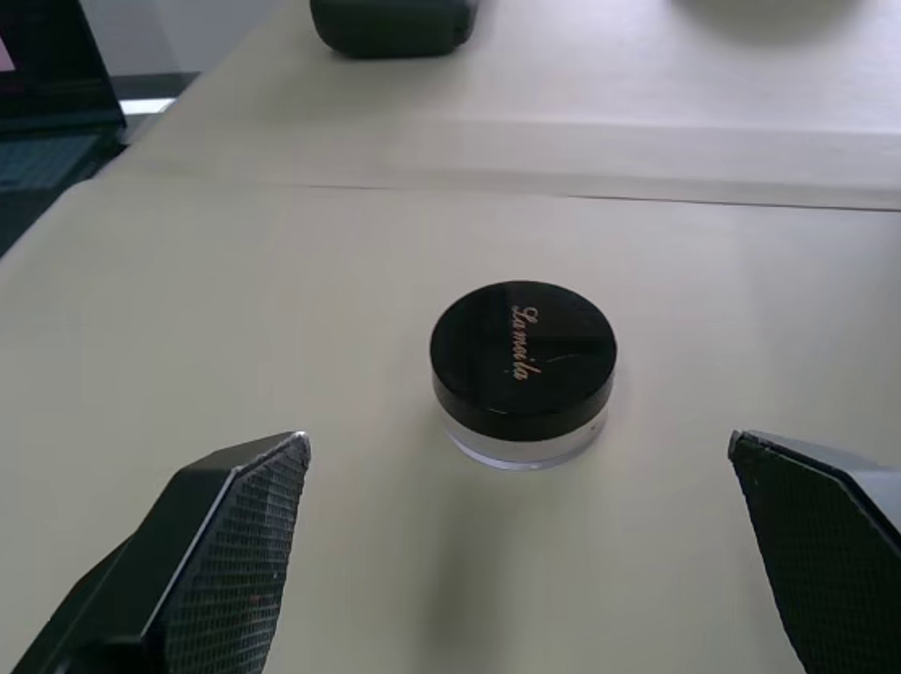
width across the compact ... 4.8 cm
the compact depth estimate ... 17.6 cm
